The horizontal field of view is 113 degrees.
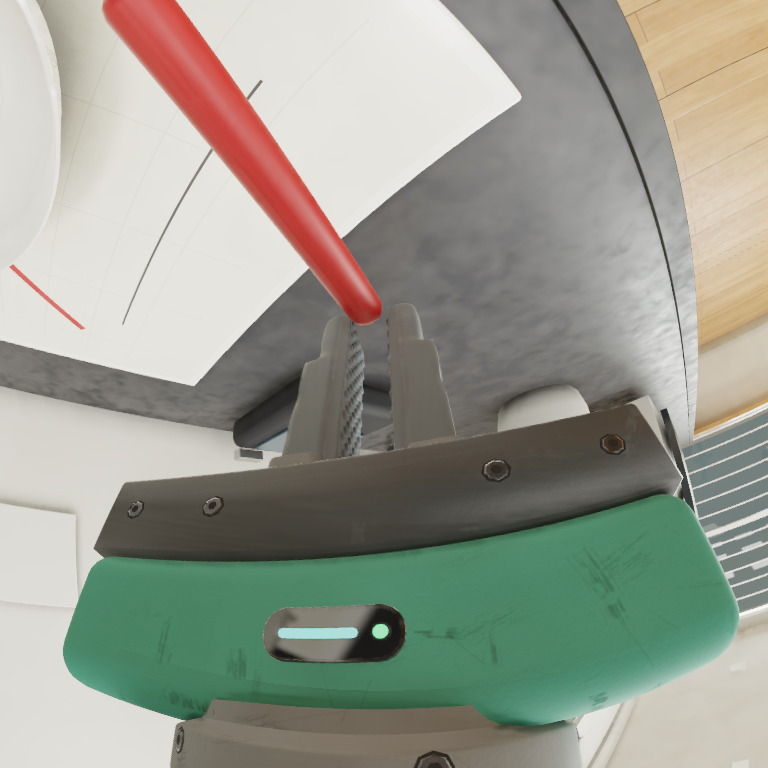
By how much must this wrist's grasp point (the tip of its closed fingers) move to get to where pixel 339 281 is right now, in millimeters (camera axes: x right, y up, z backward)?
(-10, 11, 37)

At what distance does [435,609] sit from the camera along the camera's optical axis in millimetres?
43

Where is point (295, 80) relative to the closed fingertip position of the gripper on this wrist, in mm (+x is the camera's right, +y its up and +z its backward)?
(-48, 157, -25)

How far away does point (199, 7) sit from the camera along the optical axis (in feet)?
0.388

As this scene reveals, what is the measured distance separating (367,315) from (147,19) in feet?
0.359

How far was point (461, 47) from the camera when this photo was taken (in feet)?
0.542

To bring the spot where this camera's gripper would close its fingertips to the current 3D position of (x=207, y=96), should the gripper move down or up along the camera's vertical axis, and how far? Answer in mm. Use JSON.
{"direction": "up", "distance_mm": 36}

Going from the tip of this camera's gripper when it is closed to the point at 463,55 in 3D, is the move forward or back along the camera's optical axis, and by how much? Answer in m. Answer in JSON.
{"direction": "forward", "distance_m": 0.019}

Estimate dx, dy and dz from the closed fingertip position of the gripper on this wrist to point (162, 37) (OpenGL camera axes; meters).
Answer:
(-0.036, 0.042, 0.109)

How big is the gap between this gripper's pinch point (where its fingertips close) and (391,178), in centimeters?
16.8

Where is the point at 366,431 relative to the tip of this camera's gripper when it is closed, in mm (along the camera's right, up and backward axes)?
(-27, -102, -517)

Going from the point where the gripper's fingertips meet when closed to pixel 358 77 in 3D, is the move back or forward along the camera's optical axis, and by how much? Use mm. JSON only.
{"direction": "forward", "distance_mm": 29}

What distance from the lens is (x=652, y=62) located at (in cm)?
76.5

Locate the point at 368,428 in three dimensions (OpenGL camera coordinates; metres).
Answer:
(-0.026, -0.075, -0.654)

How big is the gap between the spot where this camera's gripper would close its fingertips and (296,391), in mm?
404

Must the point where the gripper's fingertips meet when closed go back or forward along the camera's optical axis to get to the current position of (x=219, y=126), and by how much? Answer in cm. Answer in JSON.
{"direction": "back", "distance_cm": 8.8}

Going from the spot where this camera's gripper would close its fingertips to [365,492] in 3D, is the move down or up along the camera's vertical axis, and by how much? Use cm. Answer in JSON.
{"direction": "down", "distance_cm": 3.8}

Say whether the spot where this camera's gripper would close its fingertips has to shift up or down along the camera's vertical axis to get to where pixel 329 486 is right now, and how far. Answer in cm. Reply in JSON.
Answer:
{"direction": "down", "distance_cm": 3.8}
